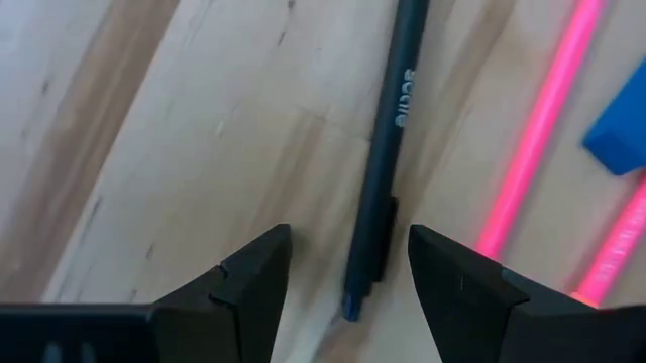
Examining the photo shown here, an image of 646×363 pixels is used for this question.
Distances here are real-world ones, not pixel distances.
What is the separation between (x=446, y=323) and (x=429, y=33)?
89mm

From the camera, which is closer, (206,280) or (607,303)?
(206,280)

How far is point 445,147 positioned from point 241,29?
0.252 ft

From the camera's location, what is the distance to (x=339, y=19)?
10.4cm

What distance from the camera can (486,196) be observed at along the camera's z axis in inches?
4.53

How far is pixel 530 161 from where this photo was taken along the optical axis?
114mm

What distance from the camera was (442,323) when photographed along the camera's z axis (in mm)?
83

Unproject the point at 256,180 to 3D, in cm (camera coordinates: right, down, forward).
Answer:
(-2.2, -0.1, 10.6)

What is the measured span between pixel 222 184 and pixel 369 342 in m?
0.075

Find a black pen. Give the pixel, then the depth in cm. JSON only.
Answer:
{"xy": [389, 151], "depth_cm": 10.4}

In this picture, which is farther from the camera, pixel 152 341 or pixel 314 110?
pixel 314 110

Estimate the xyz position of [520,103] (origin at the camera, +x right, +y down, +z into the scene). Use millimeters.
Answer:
(68, -28, 113)

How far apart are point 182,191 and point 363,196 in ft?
0.191

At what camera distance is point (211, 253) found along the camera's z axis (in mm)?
106

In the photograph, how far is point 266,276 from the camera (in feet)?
0.246

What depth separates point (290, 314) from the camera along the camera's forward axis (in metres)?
0.111

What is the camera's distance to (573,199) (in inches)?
4.68

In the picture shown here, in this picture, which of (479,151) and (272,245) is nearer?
(272,245)
